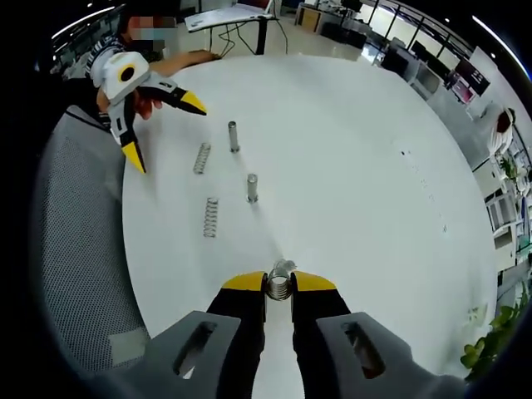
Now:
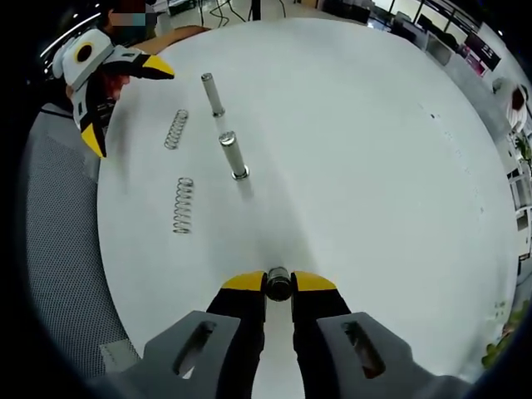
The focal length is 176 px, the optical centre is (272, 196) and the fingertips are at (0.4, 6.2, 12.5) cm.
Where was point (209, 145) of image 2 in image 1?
[228, 174]
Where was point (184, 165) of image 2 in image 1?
[209, 188]
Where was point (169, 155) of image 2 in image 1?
[197, 178]
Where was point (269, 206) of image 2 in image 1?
[275, 225]
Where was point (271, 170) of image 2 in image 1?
[273, 197]
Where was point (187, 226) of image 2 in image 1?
[213, 232]
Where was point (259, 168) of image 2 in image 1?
[265, 195]
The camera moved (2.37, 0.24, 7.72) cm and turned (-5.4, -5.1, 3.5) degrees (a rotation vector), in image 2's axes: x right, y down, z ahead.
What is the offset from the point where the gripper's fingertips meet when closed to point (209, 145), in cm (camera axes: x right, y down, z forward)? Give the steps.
In image 1: (228, 174)
Lens distortion: too large to triangulate
Depth: about 17.5 cm
Right of the camera: about -6.7 cm
Down from the camera: about -5.4 cm
Offset = (right, down, depth) - fingertips = (-6.7, -5.4, 17.5) - (0.4, 6.2, 12.5) = (-7.1, -11.6, 5.0) cm
Would the fingertips close on that exact spot? no
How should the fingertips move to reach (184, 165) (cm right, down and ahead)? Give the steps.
In image 1: (209, 188)
Lens distortion: too large to triangulate
Depth: about 16.8 cm
Right of the camera: about -9.2 cm
Down from the camera: about -3.3 cm
Offset = (right, down, depth) - fingertips = (-9.2, -3.3, 16.8) - (0.4, 6.2, 12.5) = (-9.6, -9.5, 4.3) cm
Would the fingertips close on that exact spot? no
